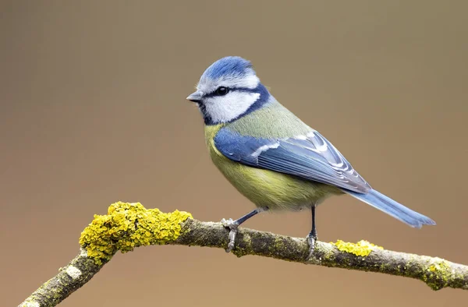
**To pick up the bird at (275, 152), how wide is it across?**
about 5.4 cm

**What is the depth value of the yellow lichen at (129, 229)?**
about 26.8 cm

**Could you estimate how far the bird at (275, 152) is from the camera?**
about 33.1 cm

**Could you tell me how long the yellow lichen at (129, 229) is in the real world?**
about 3.9 cm

**What's the physical length of the bird at (275, 152)?**
about 11.2 cm

**How far from the yellow lichen at (129, 229) is the bird at (275, 152)?**
about 8.7 cm

